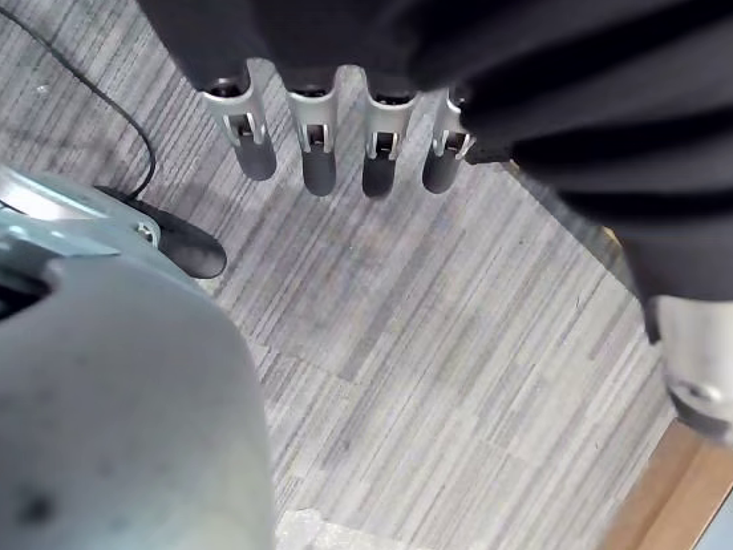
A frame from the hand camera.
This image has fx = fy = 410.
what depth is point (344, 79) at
Roughly 58 cm
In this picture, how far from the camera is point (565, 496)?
Roughly 114 cm
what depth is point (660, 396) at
Roughly 122 cm
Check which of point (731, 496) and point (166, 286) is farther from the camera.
Point (731, 496)
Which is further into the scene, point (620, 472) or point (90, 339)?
Point (620, 472)
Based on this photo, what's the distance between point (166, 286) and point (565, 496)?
Roughly 132 cm
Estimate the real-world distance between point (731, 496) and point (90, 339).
Roughly 143 cm
